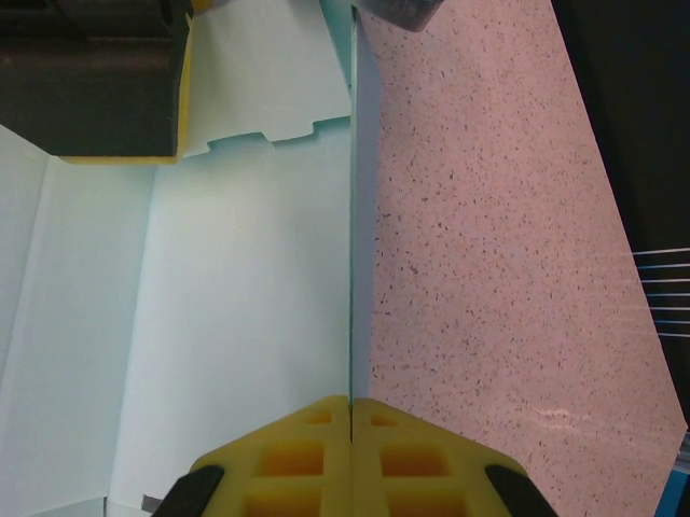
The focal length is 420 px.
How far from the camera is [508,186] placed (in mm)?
326

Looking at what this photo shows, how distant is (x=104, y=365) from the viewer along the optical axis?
0.164 m

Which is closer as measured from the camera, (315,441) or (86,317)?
(315,441)

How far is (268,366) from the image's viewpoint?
15.4cm

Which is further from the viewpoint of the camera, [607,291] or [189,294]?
[607,291]

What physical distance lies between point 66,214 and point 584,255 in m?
0.401

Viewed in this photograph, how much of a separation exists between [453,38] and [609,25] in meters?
0.199

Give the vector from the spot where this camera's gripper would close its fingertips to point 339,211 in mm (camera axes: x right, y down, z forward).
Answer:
(-4, -53, 63)

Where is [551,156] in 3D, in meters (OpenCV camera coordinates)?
(0.178, -0.093, 0.365)

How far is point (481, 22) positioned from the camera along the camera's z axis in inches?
12.57

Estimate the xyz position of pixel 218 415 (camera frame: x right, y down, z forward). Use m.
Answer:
(-0.048, 0.058, 0.159)

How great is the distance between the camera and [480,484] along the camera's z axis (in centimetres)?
5.9

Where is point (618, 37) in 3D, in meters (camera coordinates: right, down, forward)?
(0.252, -0.210, 0.388)

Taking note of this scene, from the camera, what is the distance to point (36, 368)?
143 millimetres

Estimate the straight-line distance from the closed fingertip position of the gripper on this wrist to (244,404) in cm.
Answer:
7.6

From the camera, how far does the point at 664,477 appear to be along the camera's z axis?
462 mm

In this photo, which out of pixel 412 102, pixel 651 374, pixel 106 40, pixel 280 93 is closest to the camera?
pixel 106 40

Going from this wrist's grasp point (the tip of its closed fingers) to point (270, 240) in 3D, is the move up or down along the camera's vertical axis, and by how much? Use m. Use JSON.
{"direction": "up", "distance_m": 0.043}

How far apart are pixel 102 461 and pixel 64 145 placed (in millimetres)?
123

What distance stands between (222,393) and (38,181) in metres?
0.097

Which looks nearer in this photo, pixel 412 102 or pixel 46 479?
pixel 46 479

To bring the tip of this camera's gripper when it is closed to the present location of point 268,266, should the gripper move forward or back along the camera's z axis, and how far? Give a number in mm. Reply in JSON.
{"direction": "forward", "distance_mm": 66}

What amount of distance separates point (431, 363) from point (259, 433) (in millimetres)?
208

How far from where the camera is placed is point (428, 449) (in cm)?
7.1

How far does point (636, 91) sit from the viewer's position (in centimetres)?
39.8

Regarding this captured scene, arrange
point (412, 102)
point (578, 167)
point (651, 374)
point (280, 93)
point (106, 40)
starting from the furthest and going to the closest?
1. point (651, 374)
2. point (578, 167)
3. point (412, 102)
4. point (280, 93)
5. point (106, 40)

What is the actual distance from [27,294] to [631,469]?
520 millimetres
